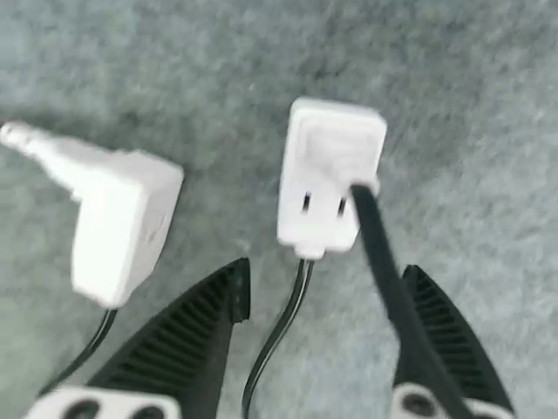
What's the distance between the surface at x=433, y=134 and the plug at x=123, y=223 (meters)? 0.108 m
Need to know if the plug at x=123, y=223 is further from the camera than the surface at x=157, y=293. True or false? false
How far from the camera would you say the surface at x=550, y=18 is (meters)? 0.124 m
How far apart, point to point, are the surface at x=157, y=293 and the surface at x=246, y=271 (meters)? 0.070 m
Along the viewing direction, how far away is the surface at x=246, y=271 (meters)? 0.119 m
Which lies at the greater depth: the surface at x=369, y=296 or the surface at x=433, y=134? the surface at x=369, y=296
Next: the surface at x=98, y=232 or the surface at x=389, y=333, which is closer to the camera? the surface at x=98, y=232
